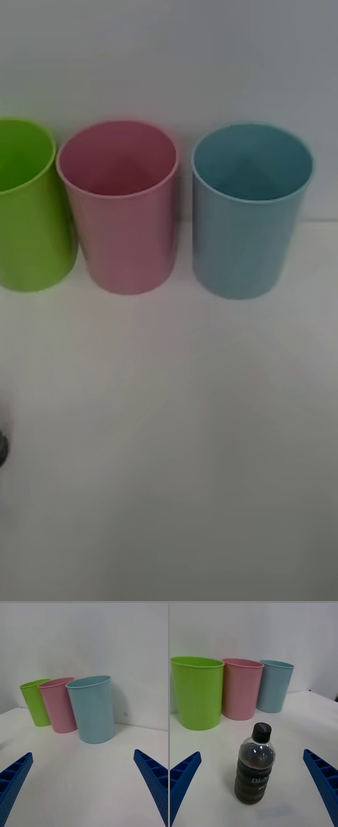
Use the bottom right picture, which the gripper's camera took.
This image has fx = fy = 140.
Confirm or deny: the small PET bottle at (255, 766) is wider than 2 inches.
yes

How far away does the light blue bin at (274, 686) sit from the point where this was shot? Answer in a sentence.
The camera is separated from the light blue bin at (274, 686) by 24.0 inches.

